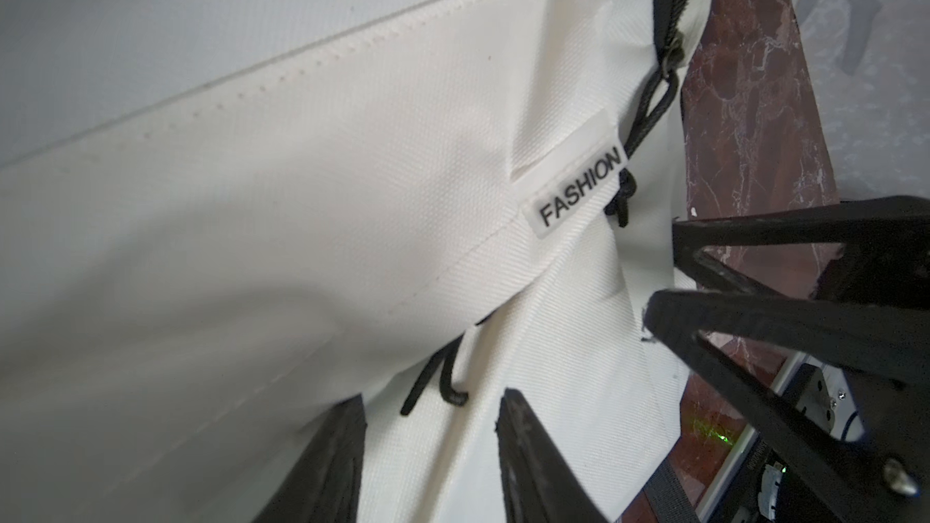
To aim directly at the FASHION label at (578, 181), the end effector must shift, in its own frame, up.
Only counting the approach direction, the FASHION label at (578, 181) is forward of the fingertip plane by 4.2 cm.
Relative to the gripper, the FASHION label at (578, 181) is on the right.
